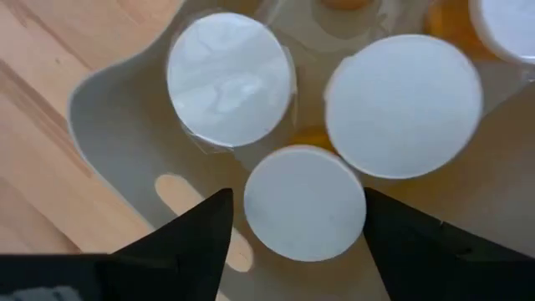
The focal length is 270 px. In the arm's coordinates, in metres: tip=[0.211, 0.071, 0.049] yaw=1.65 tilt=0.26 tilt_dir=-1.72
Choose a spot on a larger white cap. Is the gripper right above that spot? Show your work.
Larger white cap: at (305, 203)
Spot straight below the gripper: (294, 197)
Offset right in the picture ≈ 0.006 m
Offset up in the picture ≈ 0.005 m (measured in the arm's xy plane; from this camera angle, the point appears below the landing spot)
Picture right, in the arm's axes = (cos(yaw), sin(yaw)) = (cos(1.65), sin(1.65)) = (-0.079, 0.997)
Picture up, in the arm's axes = (-sin(yaw), cos(yaw)) = (-0.997, -0.079)
Move = offset right × picture right + offset up × picture up = 0.006 × (-0.079, 0.997) + 0.005 × (-0.997, -0.079) = (-0.005, 0.006) m
Goal = tip + move = (0.211, 0.071) + (-0.005, 0.006) = (0.206, 0.077) m
Length of the move = √((-0.005)² + 0.006²) = 0.008 m
Lined up (within 0.02 m)? 0.008 < 0.02, so yes
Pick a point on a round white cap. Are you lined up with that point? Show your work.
Round white cap: at (404, 93)
Spot straight below the gripper: (294, 197)
Offset right in the picture ≈ 0.034 m
Offset up in the picture ≈ 0.043 m
Picture right, in the arm's axes = (cos(yaw), sin(yaw)) = (cos(1.65), sin(1.65)) = (-0.079, 0.997)
Picture up, in the arm's axes = (-sin(yaw), cos(yaw)) = (-0.997, -0.079)
Move = offset right × picture right + offset up × picture up = 0.034 × (-0.079, 0.997) + 0.043 × (-0.997, -0.079) = (-0.046, 0.031) m
Goal = tip + move = (0.211, 0.071) + (-0.046, 0.031) = (0.165, 0.102) m
Length of the move = √((-0.046)² + 0.031²) = 0.055 m
Lined up (within 0.02 m)? 0.055 ≥ 0.02, so no
